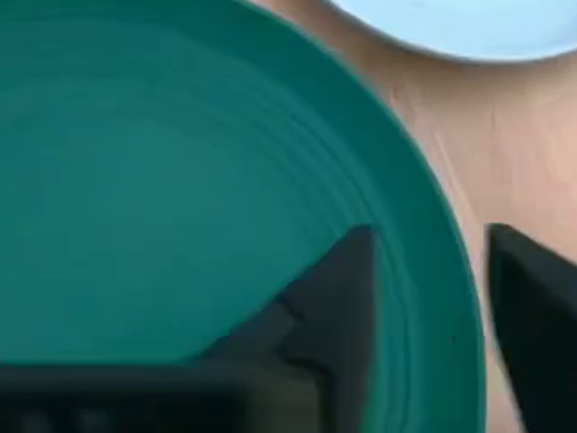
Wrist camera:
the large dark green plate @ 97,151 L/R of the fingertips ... left
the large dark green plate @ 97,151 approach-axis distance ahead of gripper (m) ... 0.092
